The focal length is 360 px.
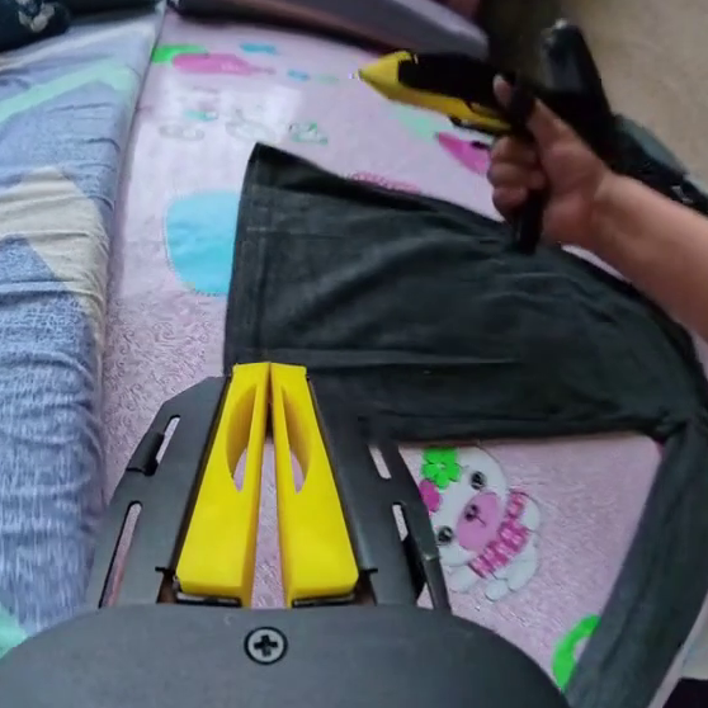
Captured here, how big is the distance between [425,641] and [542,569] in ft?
0.840

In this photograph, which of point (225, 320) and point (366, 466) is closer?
point (366, 466)

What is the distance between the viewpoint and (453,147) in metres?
0.518

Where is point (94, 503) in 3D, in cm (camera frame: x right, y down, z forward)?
(-10.5, 6.2, 11.2)

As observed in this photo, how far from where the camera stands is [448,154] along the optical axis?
49.4cm

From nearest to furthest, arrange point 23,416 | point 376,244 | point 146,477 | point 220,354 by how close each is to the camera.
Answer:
1. point 146,477
2. point 23,416
3. point 220,354
4. point 376,244

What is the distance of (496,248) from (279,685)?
43.0 cm

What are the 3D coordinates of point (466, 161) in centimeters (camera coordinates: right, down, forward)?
(18.4, -29.5, 50.7)

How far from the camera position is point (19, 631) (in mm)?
65

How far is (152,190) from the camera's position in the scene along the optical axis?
0.807 feet

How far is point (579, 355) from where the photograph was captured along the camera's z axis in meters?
0.363

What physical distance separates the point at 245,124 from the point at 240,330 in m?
0.276

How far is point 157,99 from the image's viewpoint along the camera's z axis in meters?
0.318

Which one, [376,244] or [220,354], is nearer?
[220,354]

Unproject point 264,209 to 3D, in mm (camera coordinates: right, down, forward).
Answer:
(-70, -120, 276)

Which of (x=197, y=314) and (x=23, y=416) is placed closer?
(x=23, y=416)

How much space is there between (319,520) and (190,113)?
0.430 metres

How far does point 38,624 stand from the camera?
7.1 centimetres

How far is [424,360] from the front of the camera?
265 mm

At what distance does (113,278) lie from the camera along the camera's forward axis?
19.9 centimetres

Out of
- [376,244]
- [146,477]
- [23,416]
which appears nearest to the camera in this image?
[146,477]

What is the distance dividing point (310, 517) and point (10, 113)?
396 millimetres

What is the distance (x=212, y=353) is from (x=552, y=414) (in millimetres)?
286
